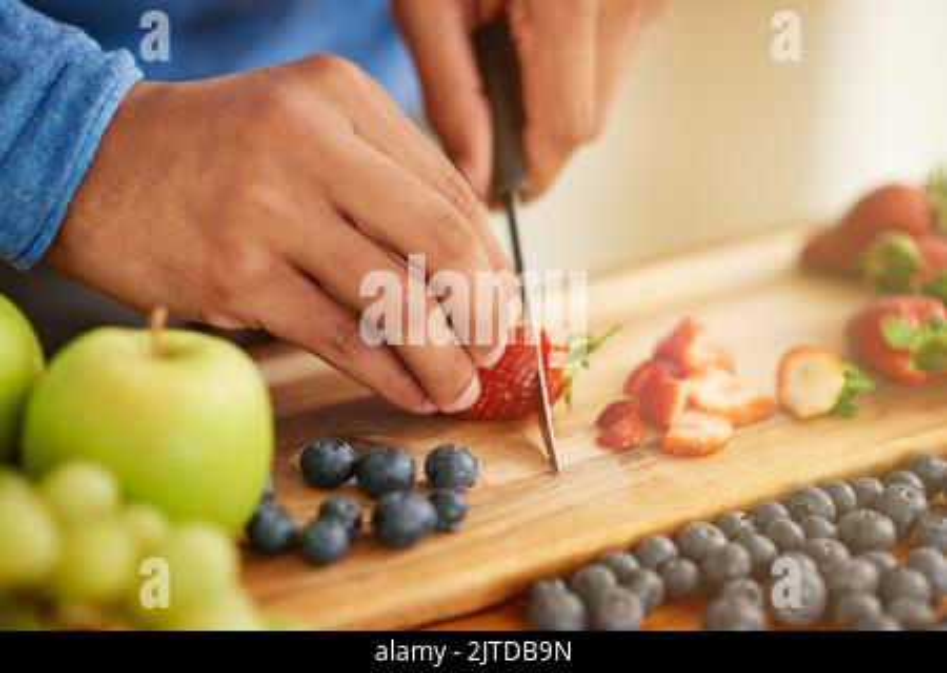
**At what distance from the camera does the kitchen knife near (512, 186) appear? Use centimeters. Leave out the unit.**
71.4

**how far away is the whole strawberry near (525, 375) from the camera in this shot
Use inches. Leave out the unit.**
25.5

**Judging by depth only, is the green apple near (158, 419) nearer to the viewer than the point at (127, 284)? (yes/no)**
yes

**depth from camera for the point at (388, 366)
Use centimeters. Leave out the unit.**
61.9

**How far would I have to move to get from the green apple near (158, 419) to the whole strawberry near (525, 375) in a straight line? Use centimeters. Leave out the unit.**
16.6

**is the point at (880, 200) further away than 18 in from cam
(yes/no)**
yes

